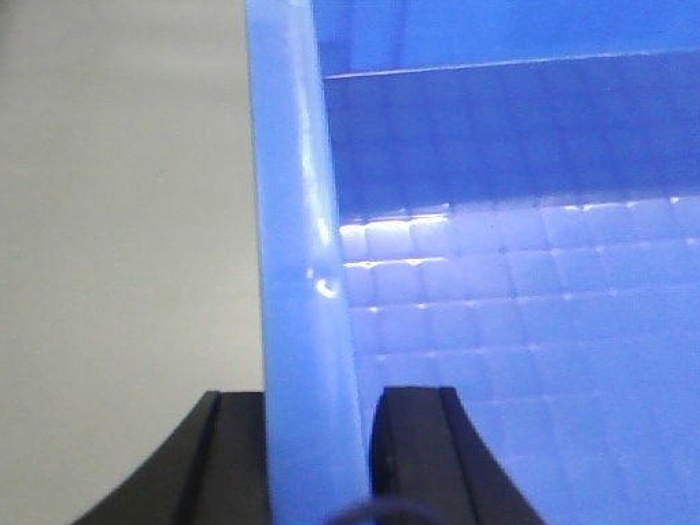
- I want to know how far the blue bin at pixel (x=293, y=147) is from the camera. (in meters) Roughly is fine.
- About 0.13 meters
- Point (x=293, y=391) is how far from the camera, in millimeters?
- About 100 millimeters
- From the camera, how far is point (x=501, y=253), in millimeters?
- About 303 millimeters
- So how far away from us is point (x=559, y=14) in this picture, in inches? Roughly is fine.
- About 13 inches
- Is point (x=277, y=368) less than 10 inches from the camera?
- Yes
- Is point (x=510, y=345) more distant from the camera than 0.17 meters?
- Yes
